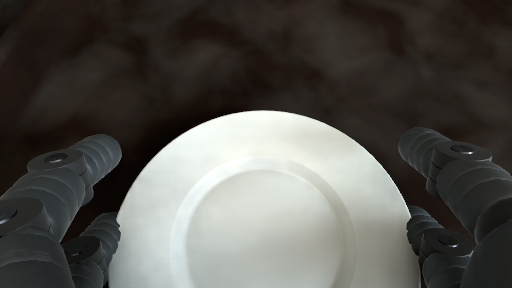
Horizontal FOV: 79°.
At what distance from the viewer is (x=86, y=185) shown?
0.10m

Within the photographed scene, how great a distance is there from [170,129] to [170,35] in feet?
0.23

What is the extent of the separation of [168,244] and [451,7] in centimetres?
23.7

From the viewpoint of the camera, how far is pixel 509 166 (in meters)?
0.16

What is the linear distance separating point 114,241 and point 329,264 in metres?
0.09

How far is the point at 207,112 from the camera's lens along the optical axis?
0.18 meters

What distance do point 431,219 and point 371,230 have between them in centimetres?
2.4

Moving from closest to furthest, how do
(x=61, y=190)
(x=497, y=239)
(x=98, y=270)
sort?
(x=497, y=239) < (x=61, y=190) < (x=98, y=270)

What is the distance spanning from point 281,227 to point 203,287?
42 millimetres

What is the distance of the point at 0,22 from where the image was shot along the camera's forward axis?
21.7 cm

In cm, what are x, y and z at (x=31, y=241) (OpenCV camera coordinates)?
(-4.6, 2.0, 6.4)

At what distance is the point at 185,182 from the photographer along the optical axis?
149 mm

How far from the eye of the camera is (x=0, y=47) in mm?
177

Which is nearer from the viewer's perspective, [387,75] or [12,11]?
[387,75]

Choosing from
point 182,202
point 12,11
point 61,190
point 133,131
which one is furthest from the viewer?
point 12,11

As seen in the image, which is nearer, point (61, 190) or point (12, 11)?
point (61, 190)

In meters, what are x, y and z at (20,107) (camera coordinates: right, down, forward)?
(-0.135, -0.021, 0.178)

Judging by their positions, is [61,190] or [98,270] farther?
[98,270]

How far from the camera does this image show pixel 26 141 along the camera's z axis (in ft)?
0.56

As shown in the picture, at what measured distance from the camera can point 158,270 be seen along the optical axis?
0.422 ft

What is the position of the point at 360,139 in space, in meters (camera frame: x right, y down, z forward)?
(0.058, -0.002, 0.171)

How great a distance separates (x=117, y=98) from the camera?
184 mm

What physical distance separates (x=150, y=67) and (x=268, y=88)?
0.07 metres
